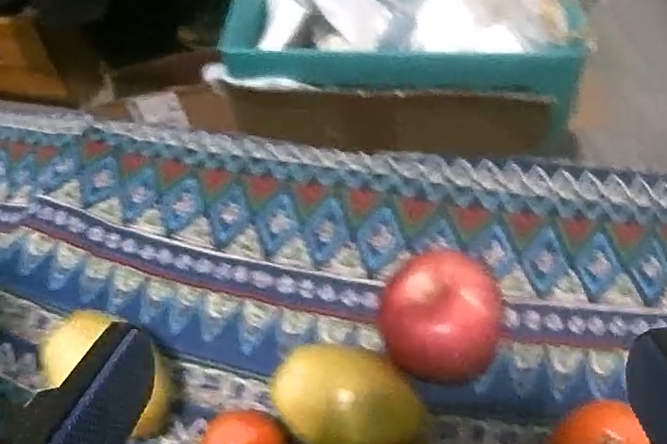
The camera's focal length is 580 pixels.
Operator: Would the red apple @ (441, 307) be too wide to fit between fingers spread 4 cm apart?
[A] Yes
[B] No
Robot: [A]
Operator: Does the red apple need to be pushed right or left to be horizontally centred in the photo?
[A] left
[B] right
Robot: [A]
